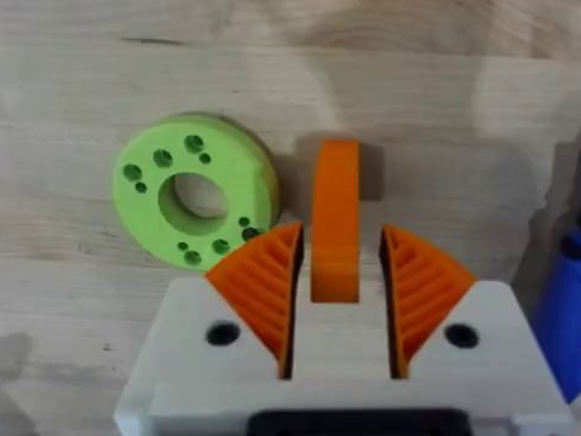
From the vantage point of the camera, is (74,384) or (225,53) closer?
(225,53)

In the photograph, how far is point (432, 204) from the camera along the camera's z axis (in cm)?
25.1

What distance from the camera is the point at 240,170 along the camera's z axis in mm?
234

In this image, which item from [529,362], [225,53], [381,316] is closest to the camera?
[529,362]

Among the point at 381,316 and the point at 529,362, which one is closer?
the point at 529,362

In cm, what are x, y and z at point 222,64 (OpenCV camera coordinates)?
(-3.5, -7.9, 23.0)

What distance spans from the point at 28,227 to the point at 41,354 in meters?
0.111

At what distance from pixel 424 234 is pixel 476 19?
0.120m

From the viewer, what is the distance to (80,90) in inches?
9.67

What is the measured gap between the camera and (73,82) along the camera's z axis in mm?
244

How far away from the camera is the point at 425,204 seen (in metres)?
0.251

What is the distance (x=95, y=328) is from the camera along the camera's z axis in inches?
12.83

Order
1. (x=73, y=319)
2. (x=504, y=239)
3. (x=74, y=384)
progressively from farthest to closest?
(x=74, y=384) → (x=73, y=319) → (x=504, y=239)

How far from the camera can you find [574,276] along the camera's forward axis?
8.68 inches

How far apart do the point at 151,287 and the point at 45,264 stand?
70 mm

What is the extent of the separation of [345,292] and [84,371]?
0.827 feet

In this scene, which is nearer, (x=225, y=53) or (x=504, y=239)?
(x=225, y=53)

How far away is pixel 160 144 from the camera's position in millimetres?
233

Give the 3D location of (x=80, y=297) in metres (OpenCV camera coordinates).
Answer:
(-0.141, 0.054, 0.314)

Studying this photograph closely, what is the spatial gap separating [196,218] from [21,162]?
10.6 cm

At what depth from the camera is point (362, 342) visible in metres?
0.305

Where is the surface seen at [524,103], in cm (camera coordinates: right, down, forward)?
(12.1, -5.9, 21.9)

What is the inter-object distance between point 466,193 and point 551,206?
0.164 feet
